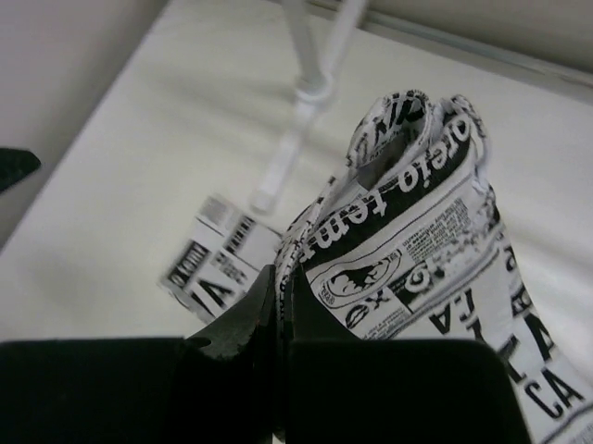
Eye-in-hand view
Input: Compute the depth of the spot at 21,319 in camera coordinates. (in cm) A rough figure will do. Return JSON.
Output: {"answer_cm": 54}
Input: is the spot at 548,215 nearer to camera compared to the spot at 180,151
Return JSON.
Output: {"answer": true}
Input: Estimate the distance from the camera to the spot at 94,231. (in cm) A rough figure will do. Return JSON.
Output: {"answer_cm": 55}
